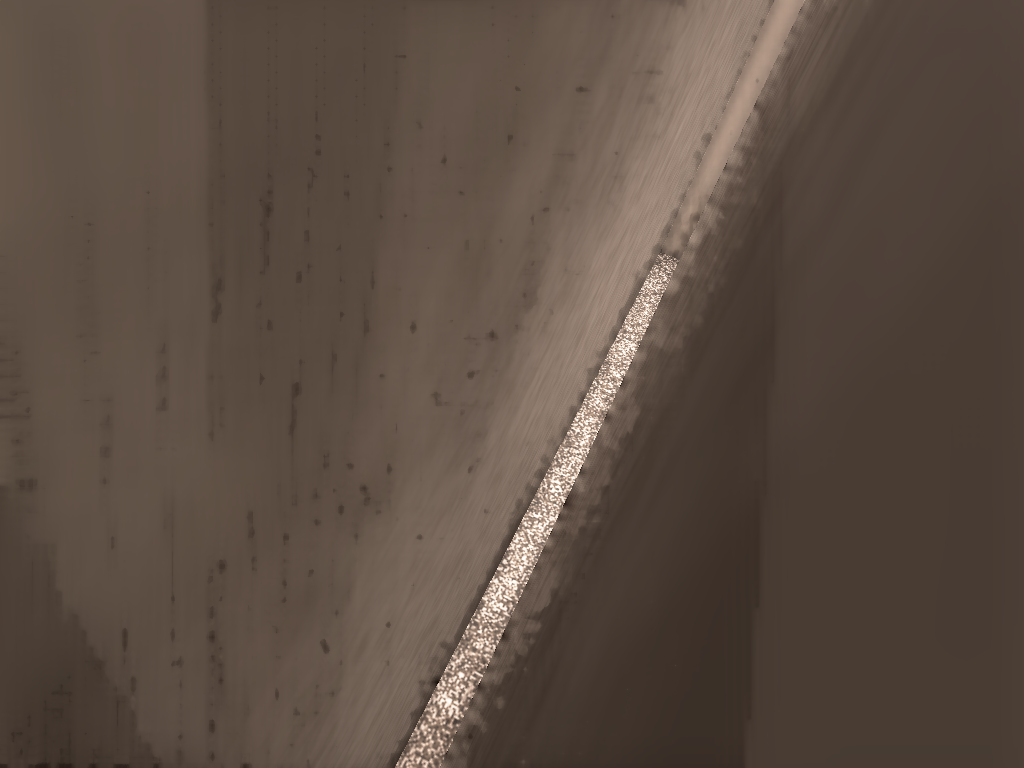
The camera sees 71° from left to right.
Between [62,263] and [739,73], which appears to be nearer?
[62,263]

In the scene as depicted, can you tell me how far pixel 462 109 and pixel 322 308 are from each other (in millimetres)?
86

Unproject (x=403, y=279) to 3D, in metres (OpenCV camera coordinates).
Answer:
(-0.039, -0.038, 0.262)

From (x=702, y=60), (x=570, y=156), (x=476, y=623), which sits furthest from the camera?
(x=476, y=623)

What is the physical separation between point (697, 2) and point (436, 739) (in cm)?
177.2

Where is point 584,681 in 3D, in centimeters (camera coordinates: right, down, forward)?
(1.1, 4.5, 10.8)

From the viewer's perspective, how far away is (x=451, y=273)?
1.038 feet

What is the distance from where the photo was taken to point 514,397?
721mm

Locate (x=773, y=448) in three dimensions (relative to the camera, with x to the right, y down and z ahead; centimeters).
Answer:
(2.3, 0.6, 6.4)

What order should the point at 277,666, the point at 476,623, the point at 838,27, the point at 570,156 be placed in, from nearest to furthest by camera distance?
the point at 838,27
the point at 277,666
the point at 570,156
the point at 476,623

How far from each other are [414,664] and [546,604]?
75.3cm

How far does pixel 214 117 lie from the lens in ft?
0.427

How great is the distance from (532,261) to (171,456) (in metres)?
0.343

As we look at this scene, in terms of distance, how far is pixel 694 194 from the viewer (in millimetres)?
3240

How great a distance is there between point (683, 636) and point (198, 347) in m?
0.130

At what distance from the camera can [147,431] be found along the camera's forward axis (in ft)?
0.507

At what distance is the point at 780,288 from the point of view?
3.98 inches

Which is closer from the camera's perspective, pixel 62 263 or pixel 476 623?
pixel 62 263

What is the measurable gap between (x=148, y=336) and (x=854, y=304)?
0.128 meters

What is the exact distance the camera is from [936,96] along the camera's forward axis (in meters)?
0.066

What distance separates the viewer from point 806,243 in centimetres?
9.7

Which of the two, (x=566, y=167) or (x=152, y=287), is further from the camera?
(x=566, y=167)

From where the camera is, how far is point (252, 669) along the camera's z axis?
0.303 meters
